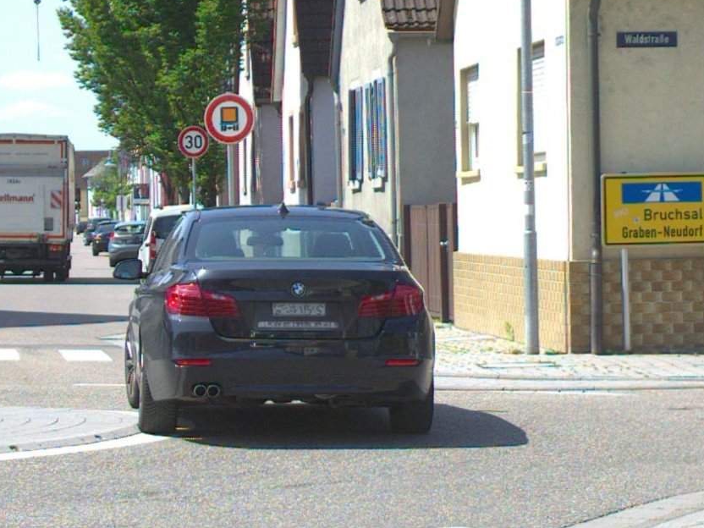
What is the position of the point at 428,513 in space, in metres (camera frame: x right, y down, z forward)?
(0.38, 1.22, 14.31)

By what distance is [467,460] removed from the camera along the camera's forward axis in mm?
16915

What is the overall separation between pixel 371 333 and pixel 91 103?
52.1 metres

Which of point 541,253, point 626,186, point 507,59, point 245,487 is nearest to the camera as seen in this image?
point 245,487

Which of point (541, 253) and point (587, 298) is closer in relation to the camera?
point (587, 298)

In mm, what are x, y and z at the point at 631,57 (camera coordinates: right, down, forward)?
(2737, -2010, 28445)

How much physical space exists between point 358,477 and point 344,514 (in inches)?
68.6

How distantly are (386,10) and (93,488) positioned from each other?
3138 cm

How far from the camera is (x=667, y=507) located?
47.8ft

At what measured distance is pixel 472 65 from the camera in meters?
42.1

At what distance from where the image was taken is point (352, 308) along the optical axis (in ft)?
57.1

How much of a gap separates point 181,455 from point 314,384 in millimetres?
905

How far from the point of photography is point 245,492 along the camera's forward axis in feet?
49.7

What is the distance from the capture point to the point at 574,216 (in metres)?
29.7

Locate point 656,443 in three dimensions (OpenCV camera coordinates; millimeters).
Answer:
(1885, 1107, 18024)

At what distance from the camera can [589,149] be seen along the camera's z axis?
28.7m

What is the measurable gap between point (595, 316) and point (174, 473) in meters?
12.6

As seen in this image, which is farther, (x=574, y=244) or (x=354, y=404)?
(x=574, y=244)

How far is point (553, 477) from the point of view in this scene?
15.9 metres

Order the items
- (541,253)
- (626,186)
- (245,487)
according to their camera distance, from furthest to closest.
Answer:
(541,253)
(626,186)
(245,487)

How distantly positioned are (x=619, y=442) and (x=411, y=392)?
1475mm

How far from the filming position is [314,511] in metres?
14.5

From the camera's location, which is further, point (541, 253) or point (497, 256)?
point (497, 256)
